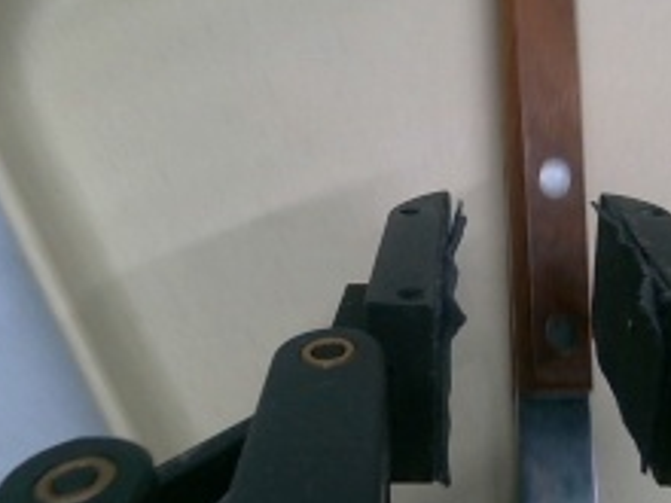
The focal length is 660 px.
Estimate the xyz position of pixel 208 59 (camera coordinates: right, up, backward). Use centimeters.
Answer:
(-2.3, 3.5, -12.7)

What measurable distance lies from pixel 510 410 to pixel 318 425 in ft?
0.179

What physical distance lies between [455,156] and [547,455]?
5.7 cm

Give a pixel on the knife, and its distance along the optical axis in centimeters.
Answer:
(544,242), 10.1 centimeters

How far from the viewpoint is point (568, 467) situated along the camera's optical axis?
99 millimetres

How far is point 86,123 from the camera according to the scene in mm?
124

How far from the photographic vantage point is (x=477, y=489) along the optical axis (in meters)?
0.111

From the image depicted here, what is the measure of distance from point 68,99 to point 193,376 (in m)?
0.053

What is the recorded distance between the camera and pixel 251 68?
0.127 metres

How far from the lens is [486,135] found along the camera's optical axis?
0.415ft

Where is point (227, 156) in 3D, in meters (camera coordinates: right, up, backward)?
(-0.019, 0.017, -0.123)

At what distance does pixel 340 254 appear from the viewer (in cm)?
12.0

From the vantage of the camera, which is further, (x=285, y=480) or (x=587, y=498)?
(x=587, y=498)

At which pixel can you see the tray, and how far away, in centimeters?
(190, 105), 12.5 centimeters

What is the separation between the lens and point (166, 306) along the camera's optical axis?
4.60 inches

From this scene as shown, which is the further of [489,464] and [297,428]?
[489,464]

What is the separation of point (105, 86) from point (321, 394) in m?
0.083

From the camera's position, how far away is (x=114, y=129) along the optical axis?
12.4 cm
